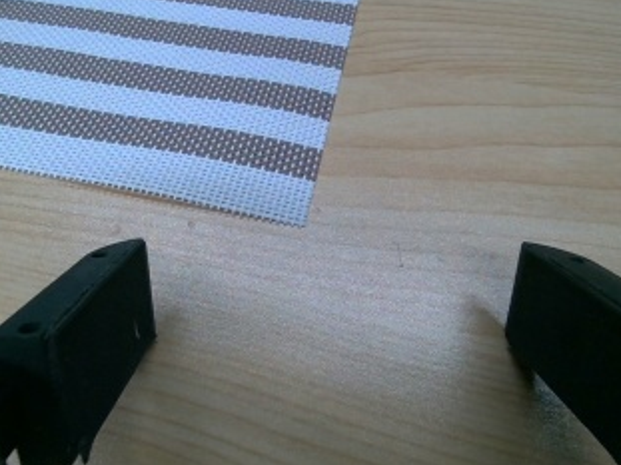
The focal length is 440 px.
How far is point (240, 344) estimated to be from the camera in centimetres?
9.8

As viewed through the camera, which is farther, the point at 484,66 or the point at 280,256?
the point at 484,66

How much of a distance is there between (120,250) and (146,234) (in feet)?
0.112

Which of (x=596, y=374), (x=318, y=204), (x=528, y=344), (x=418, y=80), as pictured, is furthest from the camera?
(x=418, y=80)

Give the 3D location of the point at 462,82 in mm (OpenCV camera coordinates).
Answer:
(49, -48, 141)

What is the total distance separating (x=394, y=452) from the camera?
0.292ft

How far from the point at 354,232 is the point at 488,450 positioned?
0.184ft

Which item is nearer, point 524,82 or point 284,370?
point 284,370

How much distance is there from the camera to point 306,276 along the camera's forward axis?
0.349 ft

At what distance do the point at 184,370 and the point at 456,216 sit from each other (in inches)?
3.07

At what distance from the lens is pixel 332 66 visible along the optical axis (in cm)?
14.2

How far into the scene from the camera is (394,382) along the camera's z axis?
0.313ft

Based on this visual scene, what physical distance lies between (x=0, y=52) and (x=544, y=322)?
0.575 feet

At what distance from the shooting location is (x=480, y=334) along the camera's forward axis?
102mm

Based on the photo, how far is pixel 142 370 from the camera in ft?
0.308

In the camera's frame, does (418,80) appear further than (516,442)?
Yes

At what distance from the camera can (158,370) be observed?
0.309ft

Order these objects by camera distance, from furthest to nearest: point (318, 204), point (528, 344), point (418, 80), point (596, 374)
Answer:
point (418, 80) > point (318, 204) > point (528, 344) > point (596, 374)

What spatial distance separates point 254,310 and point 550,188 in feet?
0.287

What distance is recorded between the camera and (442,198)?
11.9 cm

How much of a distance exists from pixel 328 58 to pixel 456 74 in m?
0.042

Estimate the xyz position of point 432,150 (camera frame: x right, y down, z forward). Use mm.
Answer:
(35, -24, 127)

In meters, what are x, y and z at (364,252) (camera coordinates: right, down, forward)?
(0.013, 0.005, 0.110)
